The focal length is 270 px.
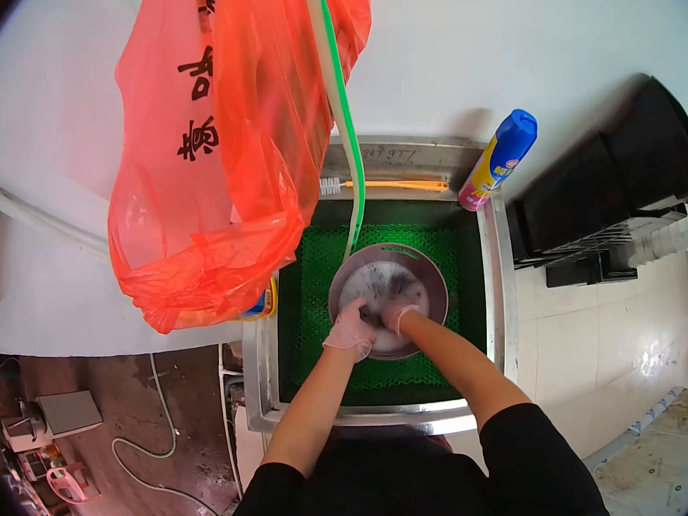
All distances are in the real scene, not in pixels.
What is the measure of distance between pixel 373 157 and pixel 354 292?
0.300m

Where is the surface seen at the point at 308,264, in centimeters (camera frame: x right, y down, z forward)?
(-10.4, 2.0, 78.7)

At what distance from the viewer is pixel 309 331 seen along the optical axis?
0.746 m

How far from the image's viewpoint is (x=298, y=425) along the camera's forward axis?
0.318 metres

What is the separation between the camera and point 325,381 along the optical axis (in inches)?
14.97

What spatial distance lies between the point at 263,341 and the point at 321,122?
0.442m

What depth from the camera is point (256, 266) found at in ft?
0.432

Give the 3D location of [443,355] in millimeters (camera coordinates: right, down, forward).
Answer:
(144, 143, 364)

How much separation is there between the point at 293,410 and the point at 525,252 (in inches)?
30.80

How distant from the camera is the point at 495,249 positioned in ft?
1.794

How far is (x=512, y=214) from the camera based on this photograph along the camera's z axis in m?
0.759

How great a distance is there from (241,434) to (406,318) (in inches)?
47.11

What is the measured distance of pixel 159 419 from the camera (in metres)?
1.168

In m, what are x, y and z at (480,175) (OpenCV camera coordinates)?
(0.267, -0.162, 0.471)

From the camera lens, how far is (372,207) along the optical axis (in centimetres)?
70.4

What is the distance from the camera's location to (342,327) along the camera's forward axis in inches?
17.55
